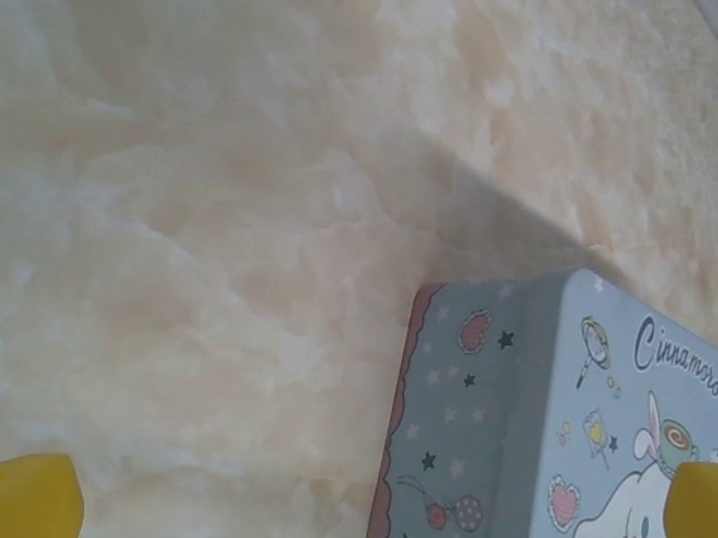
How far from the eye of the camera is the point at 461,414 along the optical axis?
0.213 metres

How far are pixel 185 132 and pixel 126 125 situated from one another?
19 millimetres

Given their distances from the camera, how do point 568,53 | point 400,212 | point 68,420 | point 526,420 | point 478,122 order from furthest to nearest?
point 568,53
point 478,122
point 400,212
point 526,420
point 68,420

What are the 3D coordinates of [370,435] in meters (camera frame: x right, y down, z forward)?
(0.005, 0.066, 0.235)

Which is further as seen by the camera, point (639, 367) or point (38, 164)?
point (639, 367)

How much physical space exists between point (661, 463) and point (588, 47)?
254 mm

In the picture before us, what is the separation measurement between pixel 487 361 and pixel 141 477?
120 millimetres

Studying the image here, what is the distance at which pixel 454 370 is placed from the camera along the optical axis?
22.3 centimetres

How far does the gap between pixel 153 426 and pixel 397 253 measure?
119mm

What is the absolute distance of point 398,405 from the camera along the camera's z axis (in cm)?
24.0

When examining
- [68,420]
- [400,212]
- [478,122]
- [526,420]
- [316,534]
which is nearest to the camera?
[68,420]

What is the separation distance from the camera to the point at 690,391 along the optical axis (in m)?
0.247

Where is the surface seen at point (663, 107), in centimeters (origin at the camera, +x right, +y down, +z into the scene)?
(22.1, -11.7, 42.3)

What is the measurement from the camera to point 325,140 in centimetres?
23.2

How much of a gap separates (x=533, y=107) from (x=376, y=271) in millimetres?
148

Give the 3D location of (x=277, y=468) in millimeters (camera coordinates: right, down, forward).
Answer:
(-29, 70, 208)

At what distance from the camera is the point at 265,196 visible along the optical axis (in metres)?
0.213

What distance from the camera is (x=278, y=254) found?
8.47 inches

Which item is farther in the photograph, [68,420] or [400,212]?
[400,212]

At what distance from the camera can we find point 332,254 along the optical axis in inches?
9.06

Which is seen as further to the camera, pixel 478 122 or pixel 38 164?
pixel 478 122

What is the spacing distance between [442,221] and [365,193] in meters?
0.045

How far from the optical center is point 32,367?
0.537 ft
